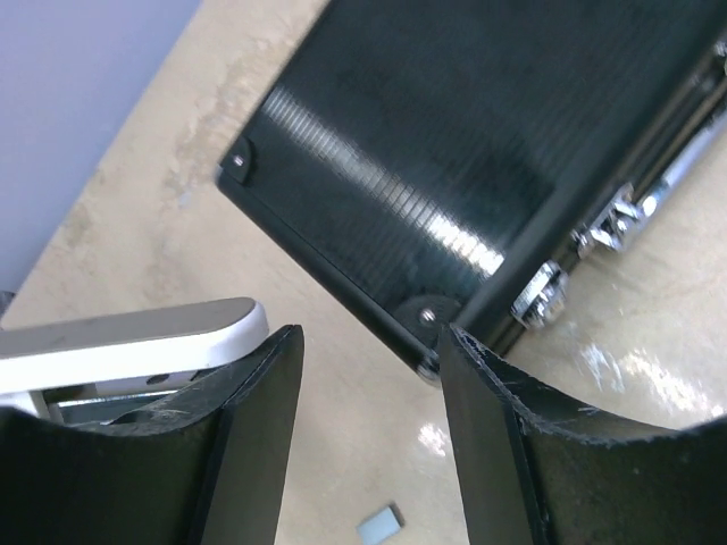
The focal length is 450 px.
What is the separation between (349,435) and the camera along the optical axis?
0.264 meters

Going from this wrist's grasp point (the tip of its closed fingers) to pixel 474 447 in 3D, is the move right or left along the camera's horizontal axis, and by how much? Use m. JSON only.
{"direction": "right", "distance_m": 0.024}

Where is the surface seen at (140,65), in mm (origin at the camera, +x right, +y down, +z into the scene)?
(-245, -226, 467)

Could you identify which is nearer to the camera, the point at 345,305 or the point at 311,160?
the point at 345,305

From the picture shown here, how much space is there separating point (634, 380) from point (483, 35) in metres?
0.177

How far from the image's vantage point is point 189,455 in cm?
6.1

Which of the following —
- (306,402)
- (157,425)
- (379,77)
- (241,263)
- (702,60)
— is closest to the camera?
(157,425)

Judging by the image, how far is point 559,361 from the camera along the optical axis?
22.0cm

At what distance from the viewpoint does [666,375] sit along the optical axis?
0.199 meters

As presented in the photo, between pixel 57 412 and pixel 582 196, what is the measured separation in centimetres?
19.7

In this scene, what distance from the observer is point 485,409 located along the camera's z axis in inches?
3.44

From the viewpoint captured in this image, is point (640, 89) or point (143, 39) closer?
point (640, 89)

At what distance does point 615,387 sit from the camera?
207mm

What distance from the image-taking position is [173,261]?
1.234 feet

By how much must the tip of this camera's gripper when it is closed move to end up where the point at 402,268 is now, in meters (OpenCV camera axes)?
(0.015, -0.023, 0.055)

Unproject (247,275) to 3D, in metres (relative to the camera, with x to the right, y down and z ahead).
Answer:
(-0.093, -0.003, 0.333)

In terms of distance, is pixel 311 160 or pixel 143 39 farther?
pixel 143 39

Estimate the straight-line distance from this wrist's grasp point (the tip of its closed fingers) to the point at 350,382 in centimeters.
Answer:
13.1

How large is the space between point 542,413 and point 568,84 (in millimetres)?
166

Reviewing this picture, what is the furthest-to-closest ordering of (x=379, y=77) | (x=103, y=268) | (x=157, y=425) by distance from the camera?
(x=103, y=268) > (x=379, y=77) > (x=157, y=425)

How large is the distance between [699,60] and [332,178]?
16.5 centimetres

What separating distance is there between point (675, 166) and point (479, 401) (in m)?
0.178

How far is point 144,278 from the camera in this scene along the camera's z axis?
389mm

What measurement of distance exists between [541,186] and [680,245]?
3.23 inches

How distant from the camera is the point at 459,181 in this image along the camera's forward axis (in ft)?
0.660

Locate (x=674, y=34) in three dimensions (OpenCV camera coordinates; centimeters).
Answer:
(11.9, -9.7, 17.4)

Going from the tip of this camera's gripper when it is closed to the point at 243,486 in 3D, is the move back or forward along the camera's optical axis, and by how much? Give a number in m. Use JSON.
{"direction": "back", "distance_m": 0.064}
